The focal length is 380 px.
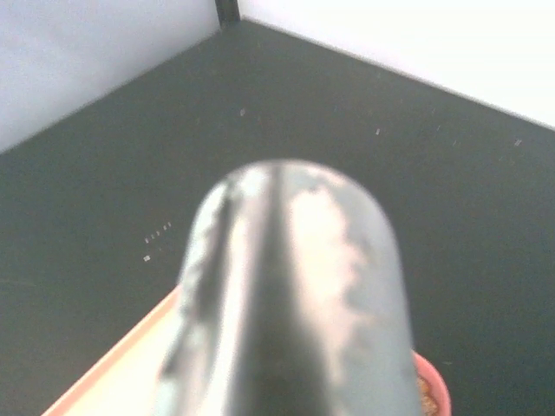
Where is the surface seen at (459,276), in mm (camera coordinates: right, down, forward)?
(154, 58, 312)

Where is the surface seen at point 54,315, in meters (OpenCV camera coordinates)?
(-0.192, 0.092, 0.328)

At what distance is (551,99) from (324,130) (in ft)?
0.887

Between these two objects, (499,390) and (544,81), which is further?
(544,81)

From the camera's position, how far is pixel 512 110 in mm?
465

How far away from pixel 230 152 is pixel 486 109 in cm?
31.4

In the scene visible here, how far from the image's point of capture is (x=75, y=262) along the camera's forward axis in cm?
36.2

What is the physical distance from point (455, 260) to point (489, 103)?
0.894ft

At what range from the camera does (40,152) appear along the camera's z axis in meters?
0.475

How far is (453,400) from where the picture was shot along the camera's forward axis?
0.253 m

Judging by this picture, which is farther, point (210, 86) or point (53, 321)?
point (210, 86)

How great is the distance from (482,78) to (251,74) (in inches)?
12.19

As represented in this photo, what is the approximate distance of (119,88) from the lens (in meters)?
0.554

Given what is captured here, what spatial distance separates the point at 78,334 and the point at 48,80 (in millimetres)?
409

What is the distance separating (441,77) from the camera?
1.662 ft

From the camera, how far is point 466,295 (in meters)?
0.300

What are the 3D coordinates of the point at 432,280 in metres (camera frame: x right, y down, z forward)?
(0.131, 0.061, 0.312)

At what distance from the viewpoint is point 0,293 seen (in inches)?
13.69

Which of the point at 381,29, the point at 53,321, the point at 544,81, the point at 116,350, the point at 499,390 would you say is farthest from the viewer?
the point at 381,29

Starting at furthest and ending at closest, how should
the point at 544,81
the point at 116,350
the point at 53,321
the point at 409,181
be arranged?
the point at 544,81, the point at 409,181, the point at 53,321, the point at 116,350

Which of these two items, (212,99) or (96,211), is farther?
(212,99)

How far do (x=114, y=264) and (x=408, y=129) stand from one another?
0.349m

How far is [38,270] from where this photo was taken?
1.179ft
